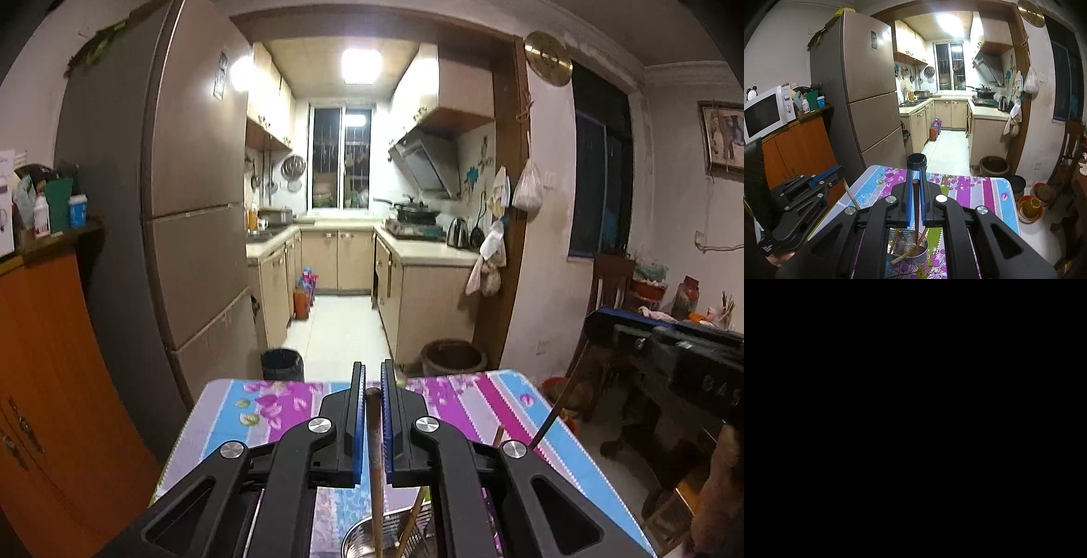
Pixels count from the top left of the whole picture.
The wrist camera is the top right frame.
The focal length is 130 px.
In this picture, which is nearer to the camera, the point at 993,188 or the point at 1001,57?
the point at 993,188

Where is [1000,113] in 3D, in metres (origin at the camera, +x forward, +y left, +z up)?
(1.398, -1.062, 0.358)

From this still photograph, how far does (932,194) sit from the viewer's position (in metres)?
0.088

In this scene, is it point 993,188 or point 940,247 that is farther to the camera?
point 993,188

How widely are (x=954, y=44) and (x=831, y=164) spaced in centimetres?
358.0

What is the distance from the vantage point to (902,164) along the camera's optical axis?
1432mm

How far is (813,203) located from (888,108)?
42.00 inches

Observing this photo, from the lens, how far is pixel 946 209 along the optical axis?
2.71 inches

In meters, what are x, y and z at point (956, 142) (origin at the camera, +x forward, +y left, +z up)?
(2.576, -0.799, -0.010)

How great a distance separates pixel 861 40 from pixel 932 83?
9.000 ft

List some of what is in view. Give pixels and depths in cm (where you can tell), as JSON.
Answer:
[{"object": "fridge", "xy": [864, 90], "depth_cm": 80.6}, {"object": "darker chopstick", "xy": [916, 208]}, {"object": "floral striped cloth", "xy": [969, 189], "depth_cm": 52.8}, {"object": "wooden chair", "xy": [1072, 142]}, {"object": "microwave", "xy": [763, 113]}, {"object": "orange cabinet", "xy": [797, 145]}]

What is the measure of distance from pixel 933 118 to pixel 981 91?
1305 mm

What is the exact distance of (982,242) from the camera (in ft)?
0.153

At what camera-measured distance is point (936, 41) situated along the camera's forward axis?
103.58 inches

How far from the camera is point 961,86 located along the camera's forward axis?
3107 millimetres

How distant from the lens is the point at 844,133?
86.4 cm

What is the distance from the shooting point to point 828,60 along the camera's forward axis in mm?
662

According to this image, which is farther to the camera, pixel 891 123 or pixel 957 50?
pixel 957 50
